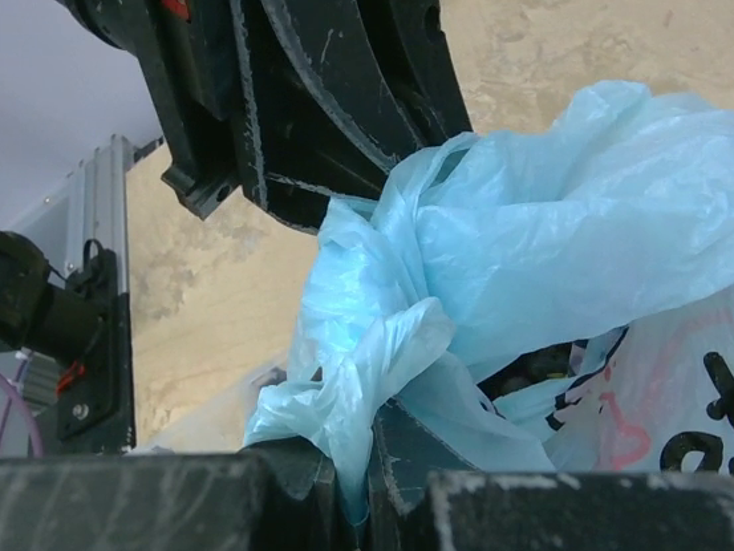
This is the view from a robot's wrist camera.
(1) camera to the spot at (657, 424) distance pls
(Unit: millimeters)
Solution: 150 mm
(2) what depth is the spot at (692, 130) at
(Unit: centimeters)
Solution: 13.8 cm
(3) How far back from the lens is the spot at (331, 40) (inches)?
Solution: 4.7 in
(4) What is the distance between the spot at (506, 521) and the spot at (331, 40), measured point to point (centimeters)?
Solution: 10.9 cm
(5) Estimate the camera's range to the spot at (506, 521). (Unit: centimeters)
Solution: 3.1 cm
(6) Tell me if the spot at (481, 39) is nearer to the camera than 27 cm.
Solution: no
